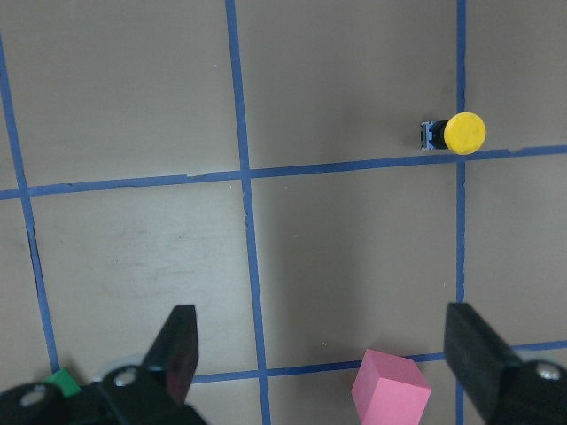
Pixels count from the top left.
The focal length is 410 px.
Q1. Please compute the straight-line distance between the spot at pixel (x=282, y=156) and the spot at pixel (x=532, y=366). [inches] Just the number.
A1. 14.5

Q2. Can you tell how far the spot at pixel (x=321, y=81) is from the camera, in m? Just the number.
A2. 0.437

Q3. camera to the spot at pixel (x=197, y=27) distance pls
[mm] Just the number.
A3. 422

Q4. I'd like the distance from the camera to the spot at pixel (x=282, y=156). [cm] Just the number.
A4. 45.0

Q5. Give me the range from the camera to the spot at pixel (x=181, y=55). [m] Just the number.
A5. 0.426

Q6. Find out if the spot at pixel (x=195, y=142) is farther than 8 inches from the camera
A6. Yes.

